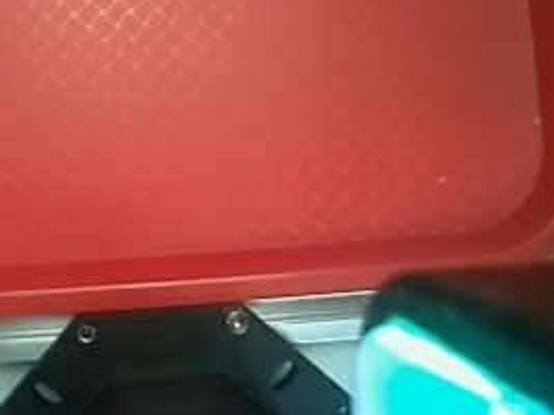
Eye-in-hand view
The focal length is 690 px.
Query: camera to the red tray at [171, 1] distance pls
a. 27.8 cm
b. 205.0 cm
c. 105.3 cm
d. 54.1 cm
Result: a. 27.8 cm
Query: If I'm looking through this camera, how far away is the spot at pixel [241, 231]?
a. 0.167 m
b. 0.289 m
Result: b. 0.289 m
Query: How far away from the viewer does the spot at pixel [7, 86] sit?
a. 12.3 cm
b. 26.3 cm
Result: b. 26.3 cm
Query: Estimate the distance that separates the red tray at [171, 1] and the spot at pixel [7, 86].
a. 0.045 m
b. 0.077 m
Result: b. 0.077 m
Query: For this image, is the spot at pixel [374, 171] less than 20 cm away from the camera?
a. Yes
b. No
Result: b. No
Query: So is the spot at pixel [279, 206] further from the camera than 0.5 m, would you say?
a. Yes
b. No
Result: b. No
